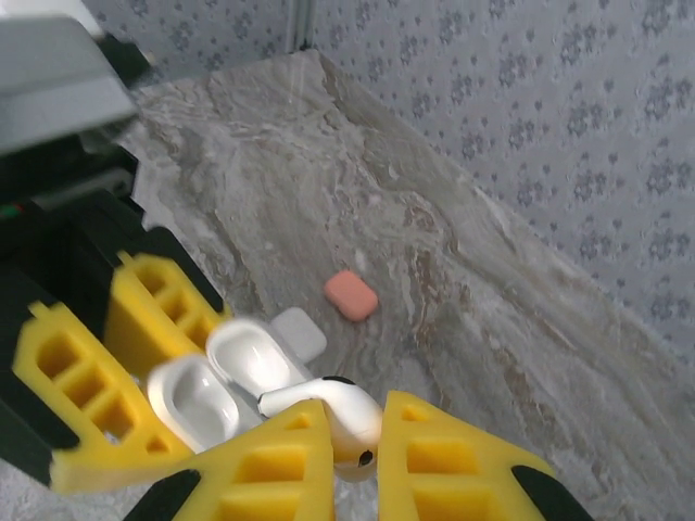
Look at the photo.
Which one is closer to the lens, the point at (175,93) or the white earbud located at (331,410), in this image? The white earbud located at (331,410), by the look of it.
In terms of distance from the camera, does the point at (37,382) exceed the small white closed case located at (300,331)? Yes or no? No.
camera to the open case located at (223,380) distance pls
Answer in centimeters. Somewhere near 12 centimeters.
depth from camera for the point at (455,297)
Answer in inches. Roughly 21 inches from the viewpoint.
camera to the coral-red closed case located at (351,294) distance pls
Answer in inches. It's about 19 inches away.
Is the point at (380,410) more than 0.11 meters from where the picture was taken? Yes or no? No.
